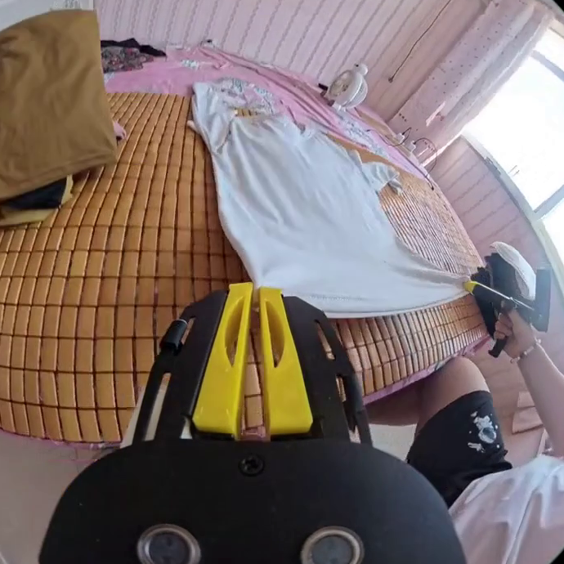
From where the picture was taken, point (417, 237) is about 69.7 centimeters away.
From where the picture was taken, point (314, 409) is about 6.5 centimeters away.
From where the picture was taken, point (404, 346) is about 43.1 centimeters away.
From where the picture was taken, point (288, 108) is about 81.4 centimeters away.
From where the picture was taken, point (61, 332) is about 19.7 centimeters away.
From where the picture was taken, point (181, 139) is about 44.2 centimeters away.
